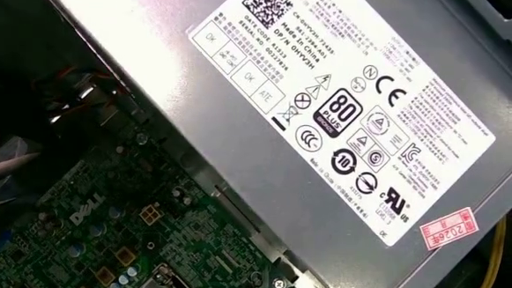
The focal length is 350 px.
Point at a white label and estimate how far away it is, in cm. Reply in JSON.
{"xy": [336, 99], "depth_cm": 9.4}
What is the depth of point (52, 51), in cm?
15.1
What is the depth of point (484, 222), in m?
0.094
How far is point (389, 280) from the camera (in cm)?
9.3
